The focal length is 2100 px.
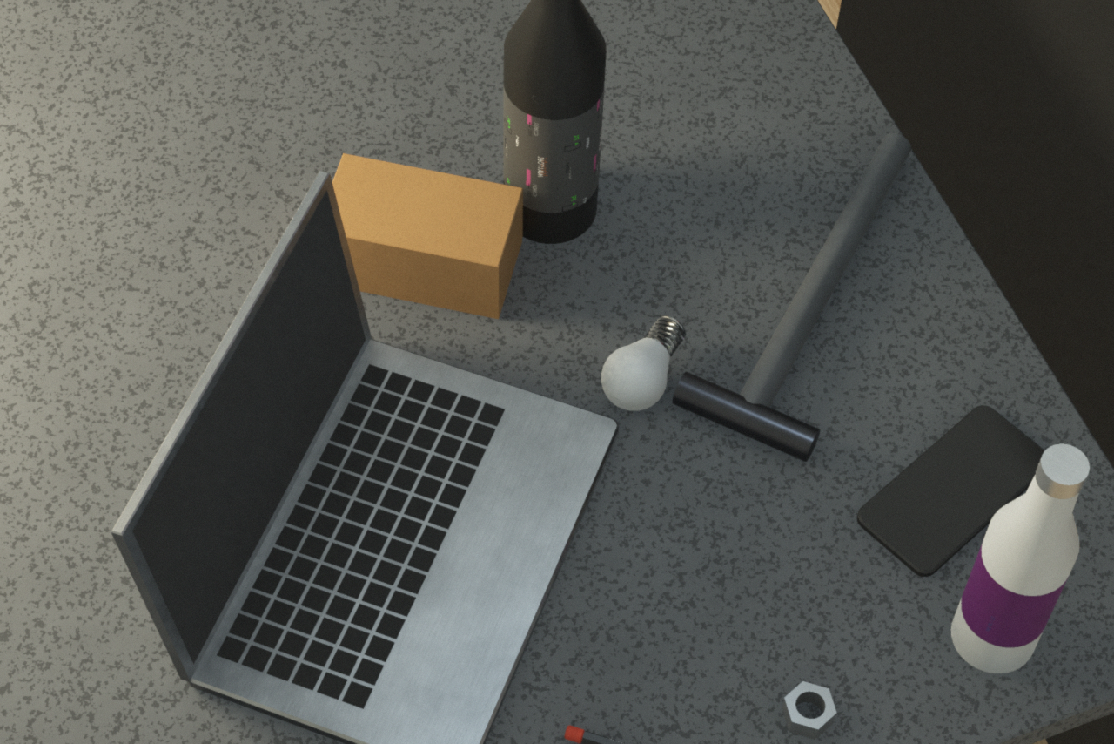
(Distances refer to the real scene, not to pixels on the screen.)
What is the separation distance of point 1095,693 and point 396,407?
0.546 metres

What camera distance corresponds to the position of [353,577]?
4.911ft

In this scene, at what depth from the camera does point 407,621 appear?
4.853 ft

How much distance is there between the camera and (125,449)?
1568 mm

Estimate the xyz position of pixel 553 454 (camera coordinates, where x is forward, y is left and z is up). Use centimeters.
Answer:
(155.9, 0.2, -6.1)

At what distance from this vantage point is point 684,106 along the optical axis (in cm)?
177.0

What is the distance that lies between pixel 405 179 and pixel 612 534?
32.5cm

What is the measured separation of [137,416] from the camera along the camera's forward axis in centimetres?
158.4

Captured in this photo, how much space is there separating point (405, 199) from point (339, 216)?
0.418 feet

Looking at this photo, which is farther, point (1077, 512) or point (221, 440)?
point (1077, 512)

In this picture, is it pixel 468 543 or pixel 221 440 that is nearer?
pixel 221 440

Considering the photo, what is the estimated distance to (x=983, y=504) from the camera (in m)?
1.548

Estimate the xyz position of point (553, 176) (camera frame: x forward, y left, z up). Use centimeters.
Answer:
(161.5, 0.3, 15.0)

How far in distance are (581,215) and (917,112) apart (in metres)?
0.696

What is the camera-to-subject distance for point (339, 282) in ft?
5.012

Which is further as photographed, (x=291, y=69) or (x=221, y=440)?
(x=291, y=69)

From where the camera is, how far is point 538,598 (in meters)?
1.492

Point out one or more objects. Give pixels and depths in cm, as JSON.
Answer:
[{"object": "bulb", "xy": [642, 367], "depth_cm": 156.1}, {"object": "bottle", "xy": [1022, 567], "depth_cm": 136.3}]
